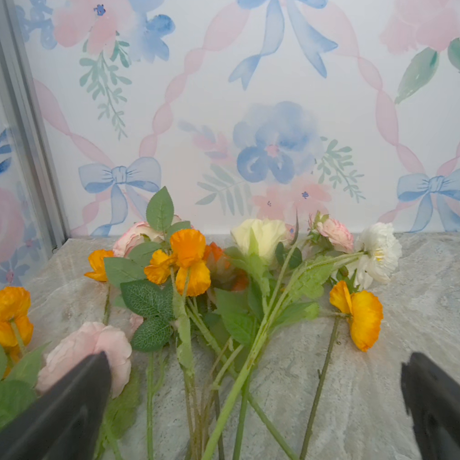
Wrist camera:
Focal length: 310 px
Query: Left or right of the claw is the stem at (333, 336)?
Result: right
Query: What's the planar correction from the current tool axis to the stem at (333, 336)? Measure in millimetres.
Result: right 87 millimetres / down 187 millimetres
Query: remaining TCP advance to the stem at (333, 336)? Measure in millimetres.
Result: approximately 168 millimetres
